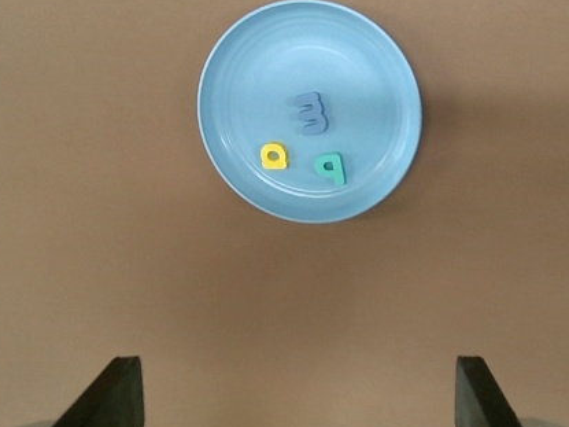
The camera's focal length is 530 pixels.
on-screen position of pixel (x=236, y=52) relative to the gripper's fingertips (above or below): above
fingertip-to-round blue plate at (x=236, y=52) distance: 34.9 centimeters
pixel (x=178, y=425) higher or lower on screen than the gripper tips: lower
